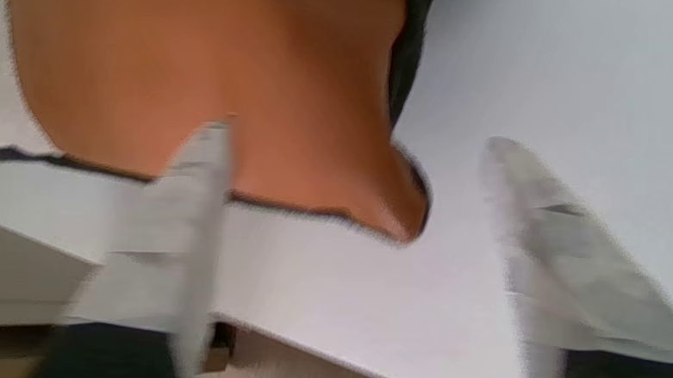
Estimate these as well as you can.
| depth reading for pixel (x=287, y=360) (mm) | 974 |
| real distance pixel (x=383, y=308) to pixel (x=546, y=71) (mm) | 115 |
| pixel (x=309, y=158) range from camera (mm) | 176 |
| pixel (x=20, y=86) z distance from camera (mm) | 274 |
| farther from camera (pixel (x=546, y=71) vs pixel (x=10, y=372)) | pixel (x=10, y=372) |
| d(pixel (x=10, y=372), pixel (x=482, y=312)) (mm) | 736 |
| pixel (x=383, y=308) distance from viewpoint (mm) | 239 |
